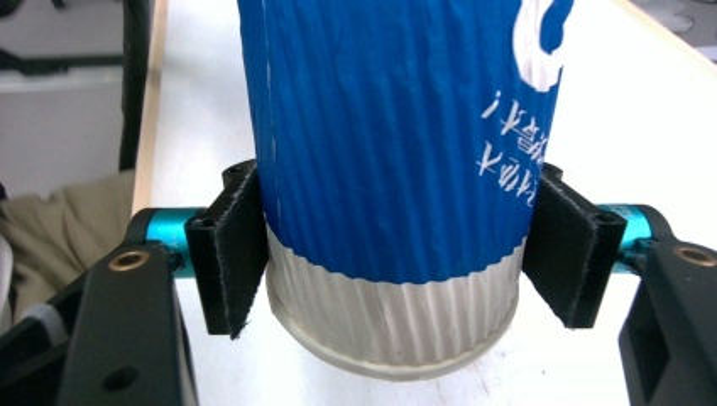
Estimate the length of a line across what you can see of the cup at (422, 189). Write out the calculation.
Real size: about 6.0 cm
Edge pixels: (262, 189), (536, 189)
Apparent size = 536 - 262 = 274 px
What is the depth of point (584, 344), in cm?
19.8
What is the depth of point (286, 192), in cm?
7.6
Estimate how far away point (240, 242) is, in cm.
8.7
